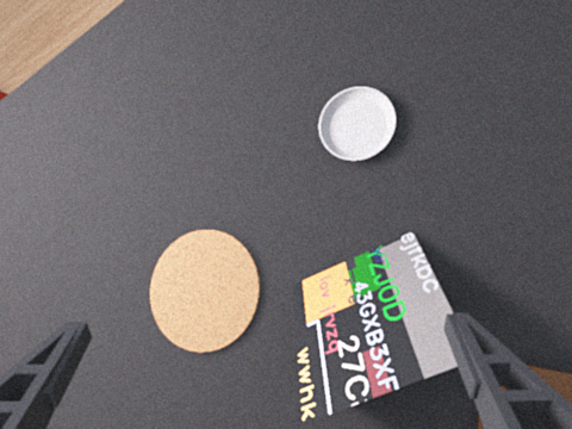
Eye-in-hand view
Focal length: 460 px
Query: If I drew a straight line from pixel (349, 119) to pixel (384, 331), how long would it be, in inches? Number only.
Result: 6.9
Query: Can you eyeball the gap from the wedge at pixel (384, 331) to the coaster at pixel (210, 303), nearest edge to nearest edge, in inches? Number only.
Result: 1.1
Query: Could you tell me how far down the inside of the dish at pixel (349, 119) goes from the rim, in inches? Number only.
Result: 0.3
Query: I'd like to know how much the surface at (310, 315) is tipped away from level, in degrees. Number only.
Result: 44
